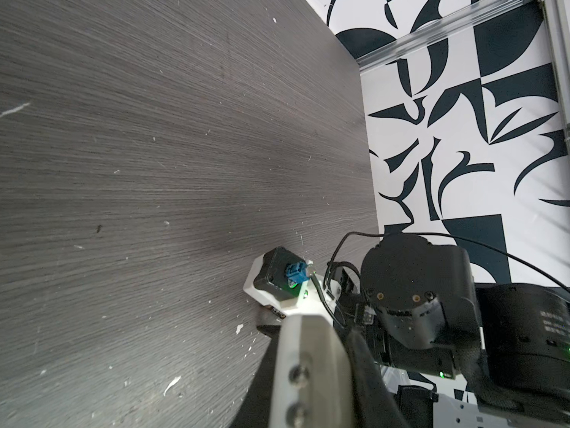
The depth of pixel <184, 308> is 24.6 centimetres.
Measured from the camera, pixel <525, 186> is 53.5 centimetres away.
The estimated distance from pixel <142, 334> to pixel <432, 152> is 71.9 centimetres.
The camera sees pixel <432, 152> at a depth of 65.4 centimetres.
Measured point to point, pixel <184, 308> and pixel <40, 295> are 9.6 centimetres apart.
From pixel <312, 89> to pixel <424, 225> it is 46.6 centimetres.
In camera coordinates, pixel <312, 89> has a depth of 47.6 centimetres.
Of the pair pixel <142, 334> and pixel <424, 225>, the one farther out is pixel <424, 225>.
